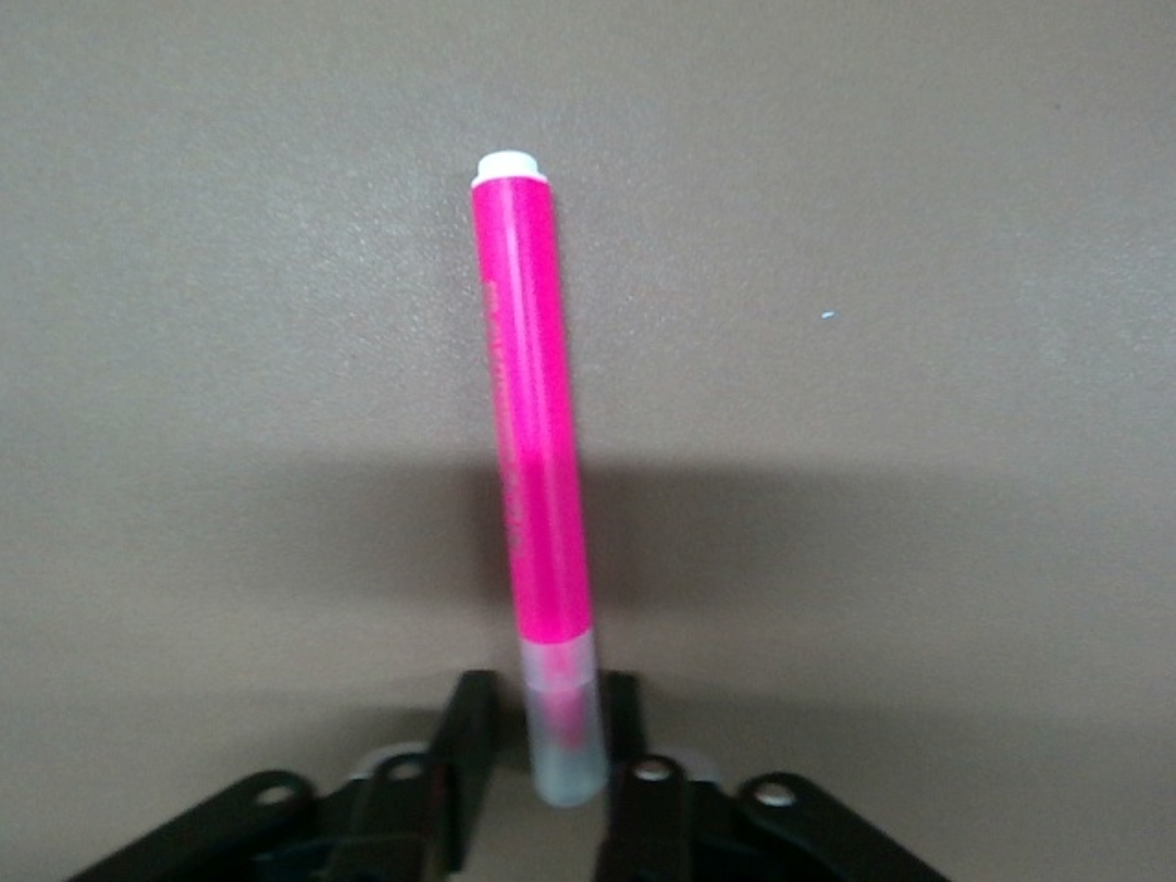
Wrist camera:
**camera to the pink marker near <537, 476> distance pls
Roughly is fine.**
It's about 13cm away.

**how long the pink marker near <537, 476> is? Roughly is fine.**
close to 13cm

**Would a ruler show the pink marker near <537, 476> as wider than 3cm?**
No

